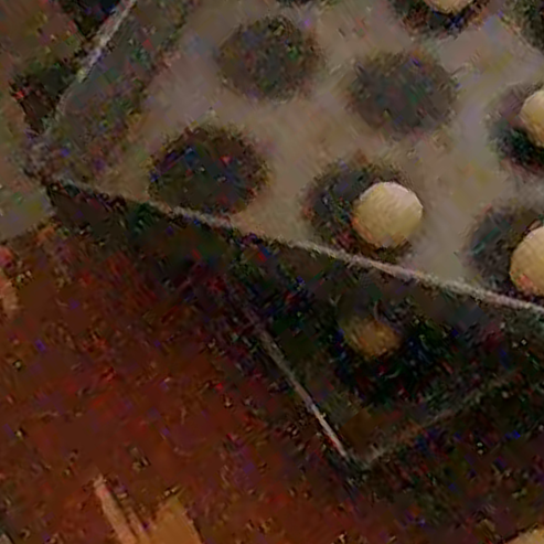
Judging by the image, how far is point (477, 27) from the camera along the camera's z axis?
0.680 m

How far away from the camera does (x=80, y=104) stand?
0.585 meters

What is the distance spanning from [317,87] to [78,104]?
18.3cm

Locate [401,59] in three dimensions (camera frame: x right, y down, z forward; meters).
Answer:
(0.106, -0.175, 0.663)

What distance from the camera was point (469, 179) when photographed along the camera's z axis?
61.7cm

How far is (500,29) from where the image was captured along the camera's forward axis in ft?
2.215

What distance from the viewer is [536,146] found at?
2.016ft

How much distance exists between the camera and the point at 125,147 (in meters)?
0.613

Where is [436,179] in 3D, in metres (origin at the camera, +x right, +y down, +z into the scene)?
(0.125, -0.070, 0.616)

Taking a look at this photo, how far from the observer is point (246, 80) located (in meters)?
0.622

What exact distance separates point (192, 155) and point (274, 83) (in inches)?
3.81

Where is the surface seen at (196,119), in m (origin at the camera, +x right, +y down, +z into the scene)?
(-0.055, -0.111, 0.601)

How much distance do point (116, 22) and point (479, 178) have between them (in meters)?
0.291

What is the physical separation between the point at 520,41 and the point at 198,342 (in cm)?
37.2

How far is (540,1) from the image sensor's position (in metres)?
0.669

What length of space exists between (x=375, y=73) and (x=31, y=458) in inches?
15.09

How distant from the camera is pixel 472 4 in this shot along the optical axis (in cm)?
68.2

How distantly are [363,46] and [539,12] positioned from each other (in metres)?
0.152
